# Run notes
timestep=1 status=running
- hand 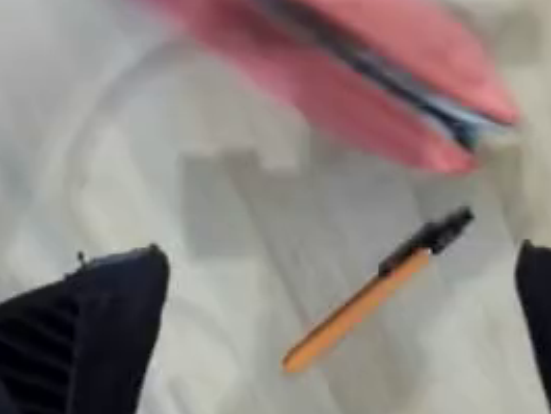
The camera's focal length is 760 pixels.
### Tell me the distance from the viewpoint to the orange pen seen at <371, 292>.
The camera is 44.3 centimetres from the orange pen seen at <371, 292>.

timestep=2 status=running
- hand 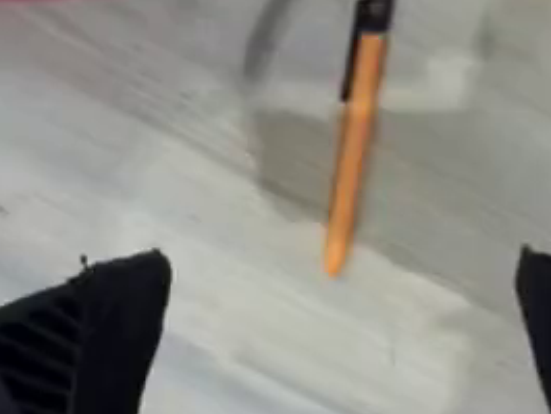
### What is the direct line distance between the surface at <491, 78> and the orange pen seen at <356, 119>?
Roughly 5.9 centimetres.

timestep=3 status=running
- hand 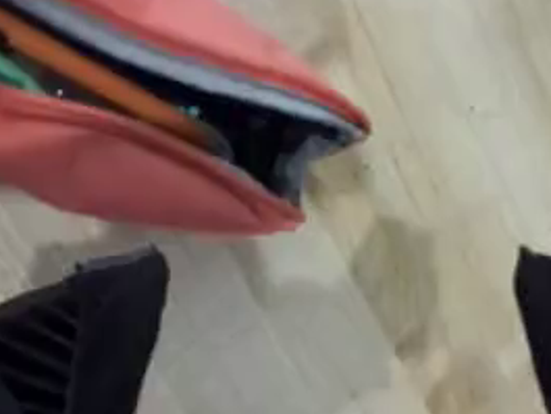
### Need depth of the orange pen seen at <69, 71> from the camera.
The orange pen seen at <69, 71> sits about 26.5 centimetres away.

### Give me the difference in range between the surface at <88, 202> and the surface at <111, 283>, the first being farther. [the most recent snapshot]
The surface at <88, 202> is 10.9 centimetres farther back.

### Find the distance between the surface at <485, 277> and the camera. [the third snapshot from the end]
The camera is 44.9 centimetres from the surface at <485, 277>.

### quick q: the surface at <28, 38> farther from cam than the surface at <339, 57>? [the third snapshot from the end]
Yes.

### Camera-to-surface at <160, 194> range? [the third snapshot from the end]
I'd estimate 43.5 centimetres.

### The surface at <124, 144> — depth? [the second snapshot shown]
Estimated at 35.4 centimetres.

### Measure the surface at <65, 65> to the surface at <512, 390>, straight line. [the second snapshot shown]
It's about 25.8 centimetres.

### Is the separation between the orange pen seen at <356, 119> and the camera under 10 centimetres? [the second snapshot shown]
No.

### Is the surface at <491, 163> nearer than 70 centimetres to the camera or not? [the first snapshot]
Yes.

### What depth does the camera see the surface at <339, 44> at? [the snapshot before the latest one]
Depth: 32.0 centimetres.

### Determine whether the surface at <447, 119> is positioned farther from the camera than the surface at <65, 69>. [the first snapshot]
No.

